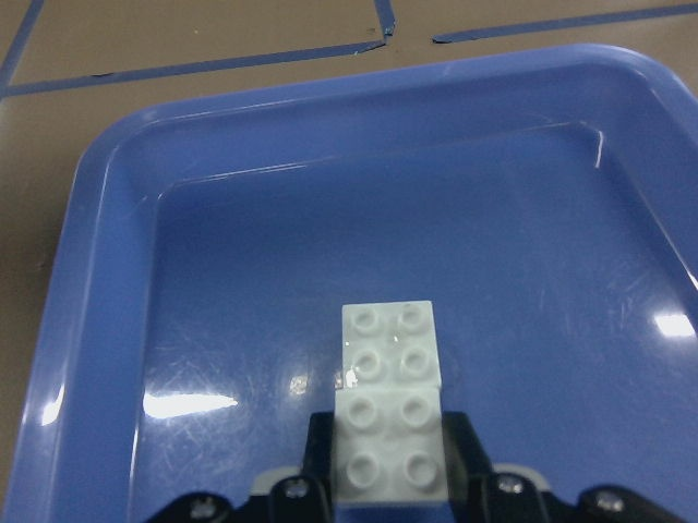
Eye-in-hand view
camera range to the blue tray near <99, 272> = 0.194 metres
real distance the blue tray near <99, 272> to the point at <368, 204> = 0.115 metres
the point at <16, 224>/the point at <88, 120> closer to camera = the point at <16, 224>
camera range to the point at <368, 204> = 0.233 metres
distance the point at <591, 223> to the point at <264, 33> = 0.227 metres
